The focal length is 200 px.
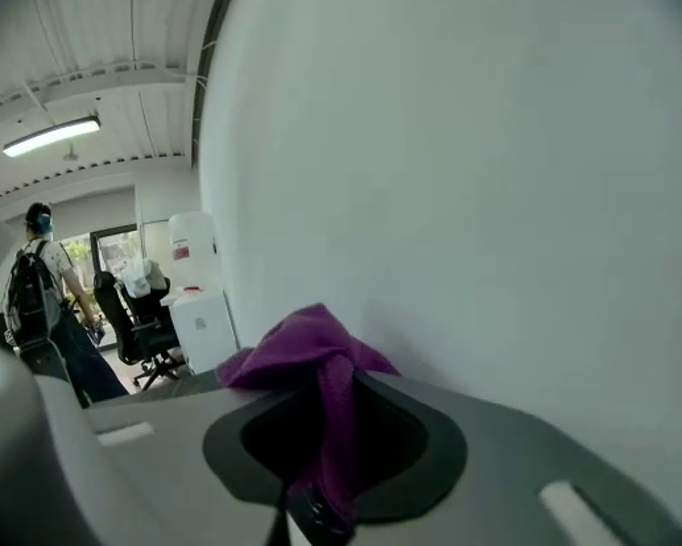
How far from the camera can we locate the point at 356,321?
0.155 m

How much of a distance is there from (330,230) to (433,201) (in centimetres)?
8.7

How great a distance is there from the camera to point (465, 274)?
84mm

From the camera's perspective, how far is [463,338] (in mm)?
89

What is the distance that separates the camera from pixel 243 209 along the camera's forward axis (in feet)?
1.224

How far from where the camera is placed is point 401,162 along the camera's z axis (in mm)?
97

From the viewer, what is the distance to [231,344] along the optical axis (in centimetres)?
106.1

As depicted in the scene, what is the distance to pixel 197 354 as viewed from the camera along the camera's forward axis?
3.172 feet

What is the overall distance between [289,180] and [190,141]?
351.2 cm

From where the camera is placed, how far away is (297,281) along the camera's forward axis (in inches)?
8.93

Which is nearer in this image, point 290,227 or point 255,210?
point 290,227

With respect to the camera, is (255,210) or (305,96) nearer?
(305,96)

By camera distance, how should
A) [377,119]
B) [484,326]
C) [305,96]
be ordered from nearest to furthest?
[484,326] < [377,119] < [305,96]

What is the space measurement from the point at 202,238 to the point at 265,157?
1.053 meters

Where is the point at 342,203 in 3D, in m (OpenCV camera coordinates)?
(0.001, -0.050, 0.140)

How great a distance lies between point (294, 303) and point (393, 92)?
0.759 feet

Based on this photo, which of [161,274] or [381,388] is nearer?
[381,388]

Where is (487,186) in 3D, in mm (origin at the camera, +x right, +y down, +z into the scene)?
(61, -36, 68)

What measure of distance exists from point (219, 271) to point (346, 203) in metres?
1.176

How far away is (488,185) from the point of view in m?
0.067

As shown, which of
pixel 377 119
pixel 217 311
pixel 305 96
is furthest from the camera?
pixel 217 311

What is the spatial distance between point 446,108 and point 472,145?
23mm

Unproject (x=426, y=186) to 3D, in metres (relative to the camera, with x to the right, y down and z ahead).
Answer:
(0.042, -0.043, 0.089)
